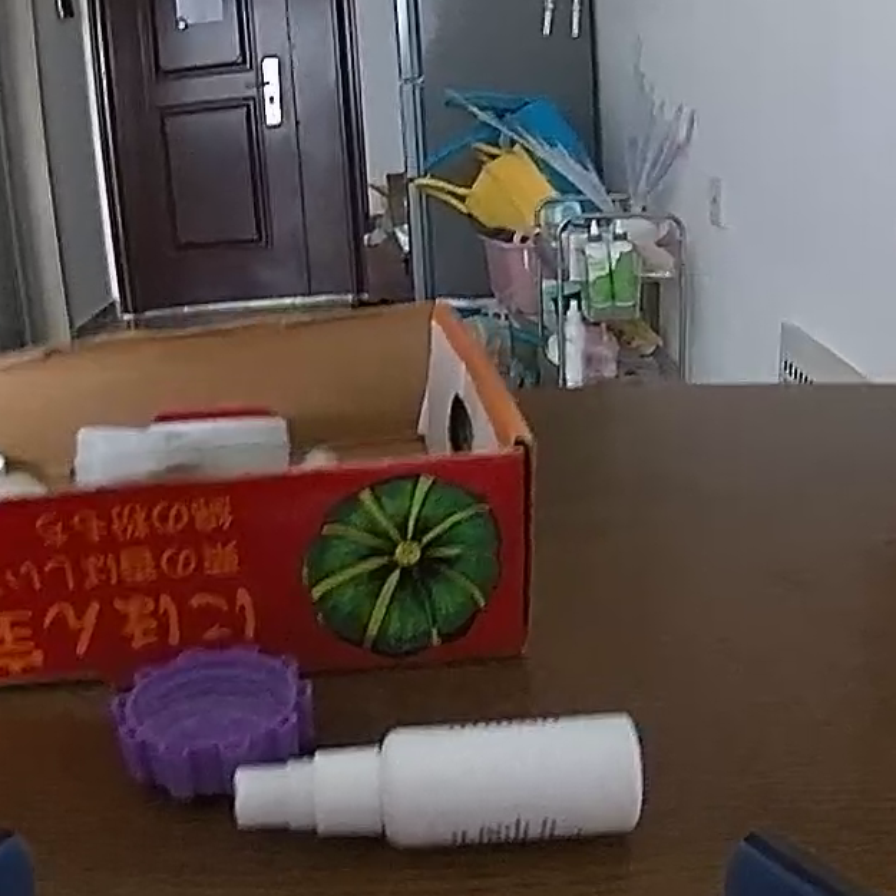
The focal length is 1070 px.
Input: Is the purple cap at (208, 714) too broad to fit between fingers with a 0.11 m opening?
Output: no
Input: the spot where the purple cap at (208, 714) is: what camera-relative move (left/right, up/down, forward/back) gets the white cap at (327, 792) there?
Output: left: 0.033 m, up: 0.015 m and forward: 0.029 m
